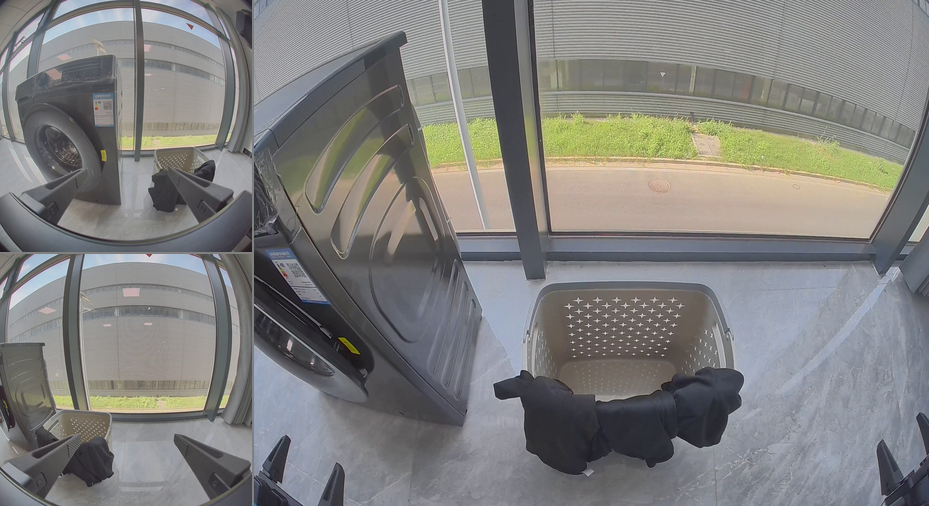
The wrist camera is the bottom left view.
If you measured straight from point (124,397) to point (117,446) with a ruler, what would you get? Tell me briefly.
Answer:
About 48.4 cm.
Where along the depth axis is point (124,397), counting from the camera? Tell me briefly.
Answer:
Approximately 102.1 cm.
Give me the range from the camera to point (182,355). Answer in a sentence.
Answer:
It's roughly 87.5 cm from the lens.
